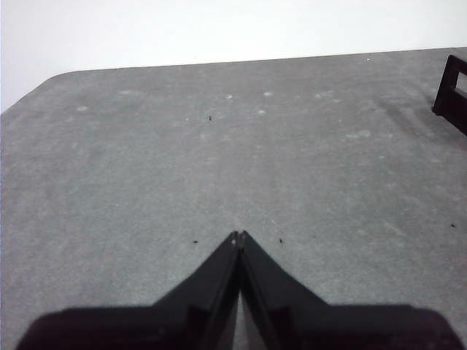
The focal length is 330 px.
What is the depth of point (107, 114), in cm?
51.5
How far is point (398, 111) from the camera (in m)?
0.47
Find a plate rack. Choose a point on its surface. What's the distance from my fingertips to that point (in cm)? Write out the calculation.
Where the fingertips would meet: at (238, 242), depth: about 13.3 cm
Plate rack: at (451, 95), depth: about 42.6 cm
Ahead = object depth - fingertip depth = 42.6 - 13.3 = 29.3 cm
Right of the fingertips: about 27.2 cm
Down from the fingertips: about -13.0 cm
Total distance = sqrt(ahead^2 + right^2 + down^2) = sqrt(29.3^2 + 27.2^2 + (-13.0)^2) = 42.0 cm
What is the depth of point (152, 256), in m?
0.27
